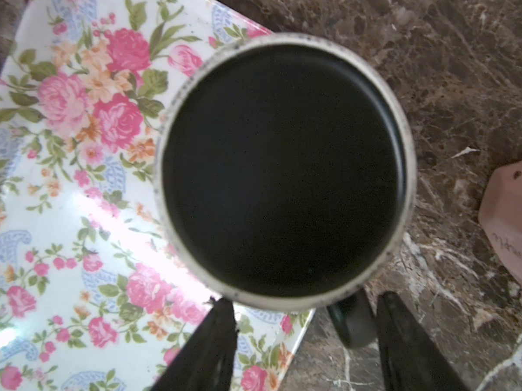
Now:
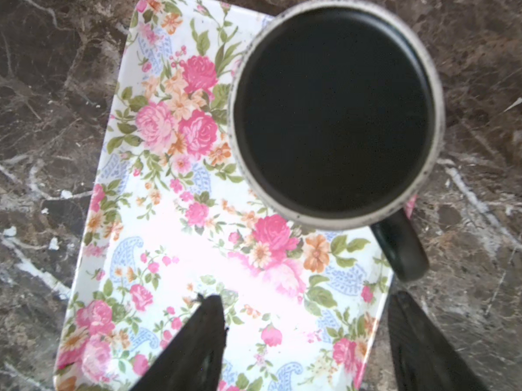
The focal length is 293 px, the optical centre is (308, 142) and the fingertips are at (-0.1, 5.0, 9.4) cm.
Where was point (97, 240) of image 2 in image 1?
out of view
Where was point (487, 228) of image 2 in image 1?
[416, 270]
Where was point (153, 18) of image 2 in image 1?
out of view
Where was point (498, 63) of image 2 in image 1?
[454, 108]
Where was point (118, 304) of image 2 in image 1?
out of view
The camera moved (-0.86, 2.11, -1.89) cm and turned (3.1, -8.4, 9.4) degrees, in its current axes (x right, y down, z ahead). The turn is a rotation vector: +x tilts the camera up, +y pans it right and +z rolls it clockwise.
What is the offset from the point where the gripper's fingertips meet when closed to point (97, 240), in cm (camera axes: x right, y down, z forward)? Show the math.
Same point in image 1: out of view, so can't triangulate
Depth by eye ≈ 21.5 cm
Right of the camera ≈ -15.6 cm
Down from the camera ≈ 6.8 cm
From the fingertips = (right, down, depth) - fingertips = (-15.6, 6.8, 21.5) - (-0.1, 5.0, 9.4) = (-15.5, 1.8, 12.1) cm
Would closing now pinch that exact spot? no
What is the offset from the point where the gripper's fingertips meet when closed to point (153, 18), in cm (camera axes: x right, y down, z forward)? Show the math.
Same point in image 1: out of view, so can't triangulate
Depth by eye ≈ 20.6 cm
Right of the camera ≈ -11.0 cm
Down from the camera ≈ -8.2 cm
From the fingertips = (right, down, depth) - fingertips = (-11.0, -8.2, 20.6) - (-0.1, 5.0, 9.4) = (-10.9, -13.2, 11.2) cm
Would closing now pinch that exact spot? no
